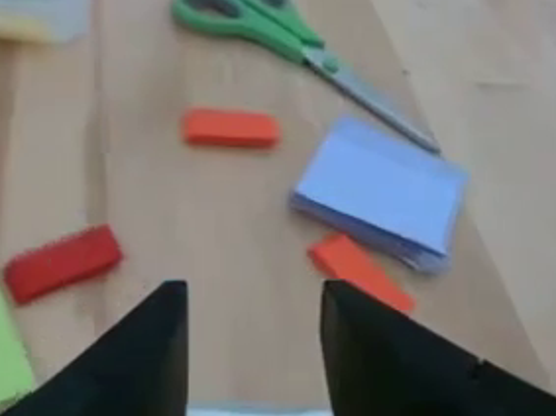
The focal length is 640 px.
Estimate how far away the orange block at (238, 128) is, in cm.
34.0
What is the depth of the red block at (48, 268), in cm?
26.6
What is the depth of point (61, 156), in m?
0.314
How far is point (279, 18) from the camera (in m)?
0.397
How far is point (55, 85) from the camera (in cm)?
34.5
